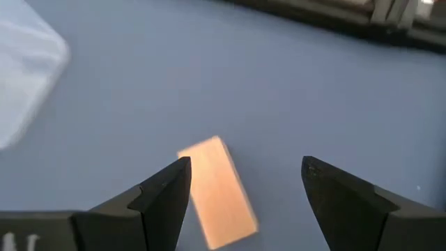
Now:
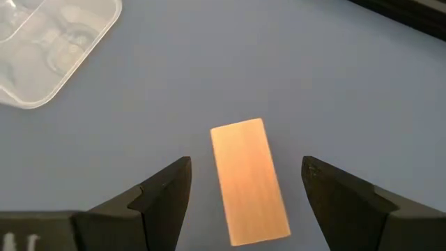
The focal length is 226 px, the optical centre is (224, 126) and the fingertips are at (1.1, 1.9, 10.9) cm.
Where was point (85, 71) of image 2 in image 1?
[42, 110]
